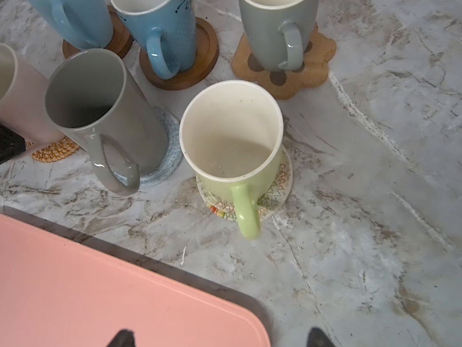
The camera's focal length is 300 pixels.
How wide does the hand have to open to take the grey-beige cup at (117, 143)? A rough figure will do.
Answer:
7cm
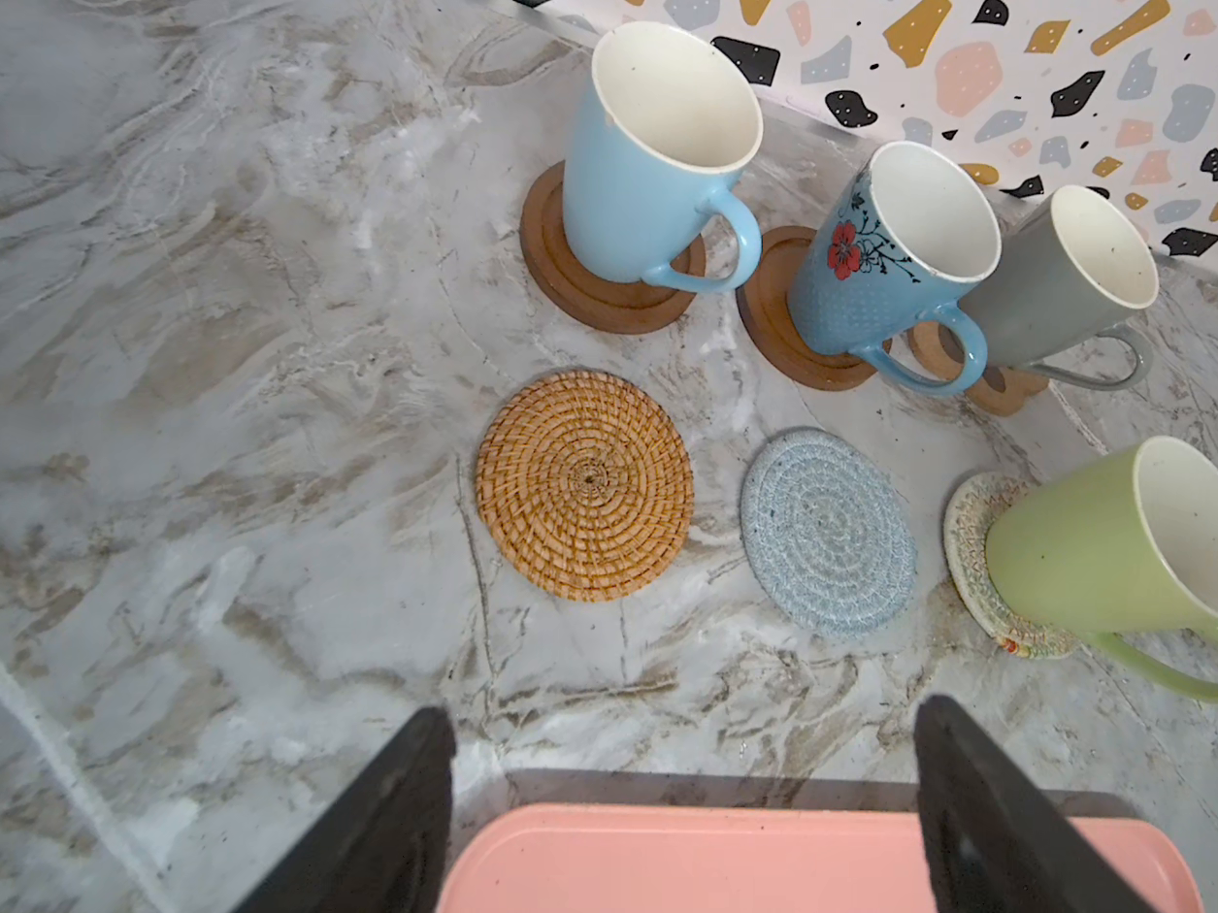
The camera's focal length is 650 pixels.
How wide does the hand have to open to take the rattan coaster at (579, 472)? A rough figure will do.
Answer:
10cm
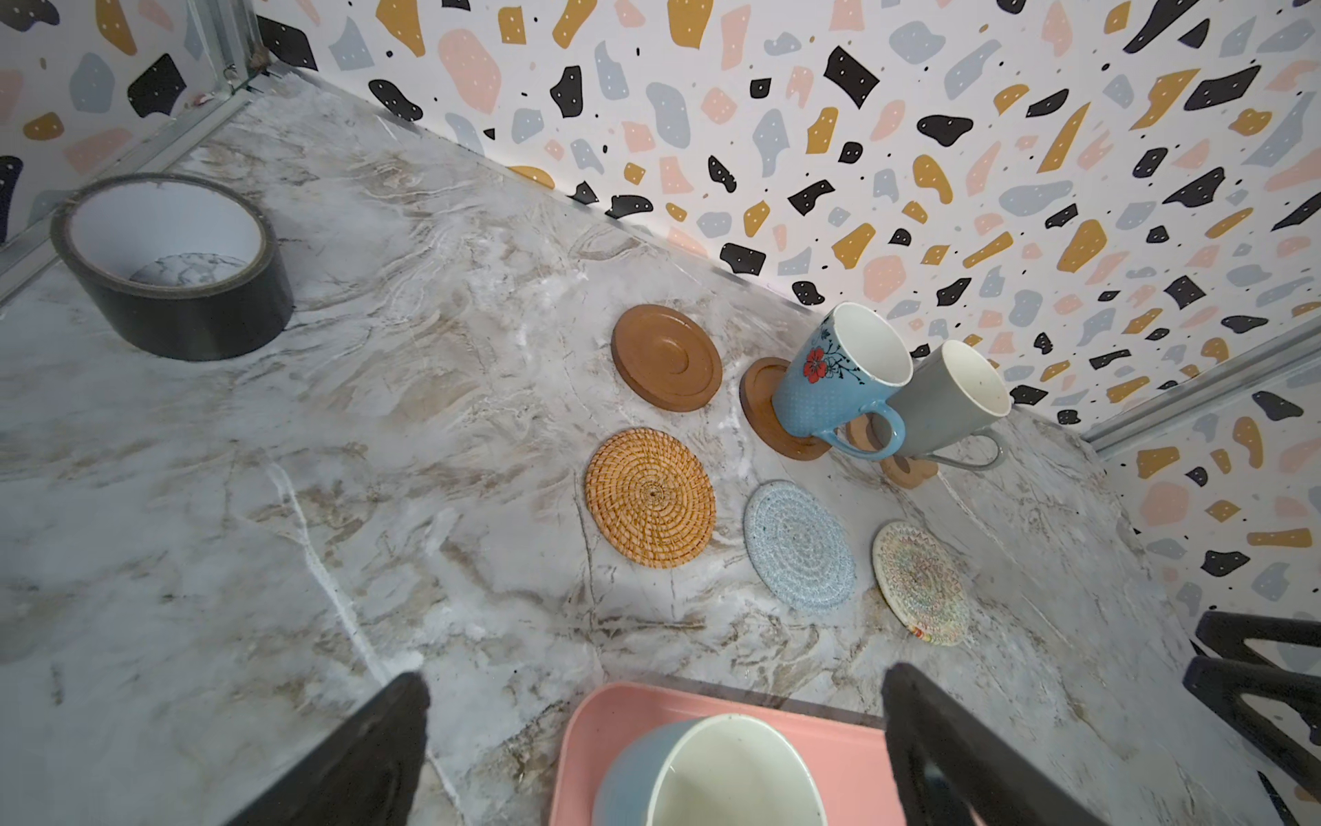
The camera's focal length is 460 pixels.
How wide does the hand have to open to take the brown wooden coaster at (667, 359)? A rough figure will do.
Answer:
11cm
